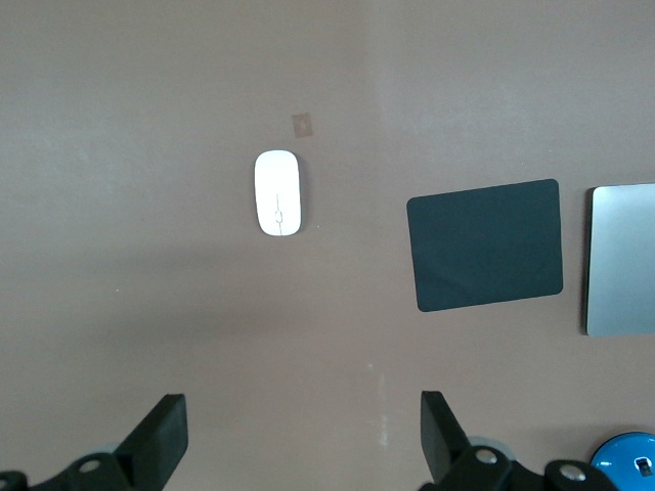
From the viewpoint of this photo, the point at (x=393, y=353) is 578 millimetres away.
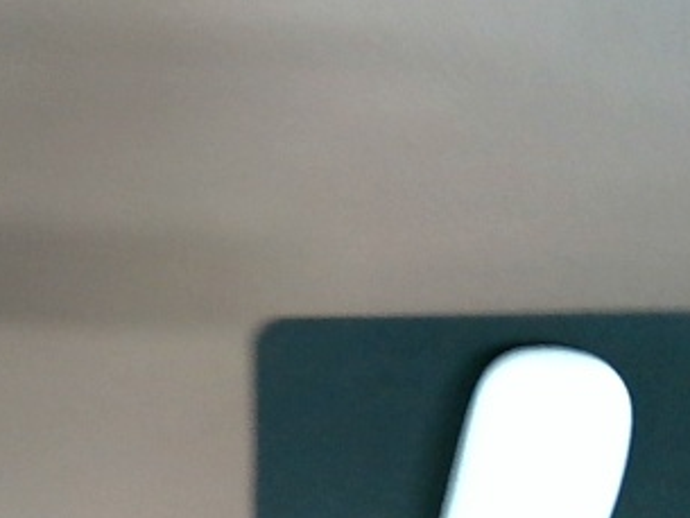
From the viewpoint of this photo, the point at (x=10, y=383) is 306 millimetres away.
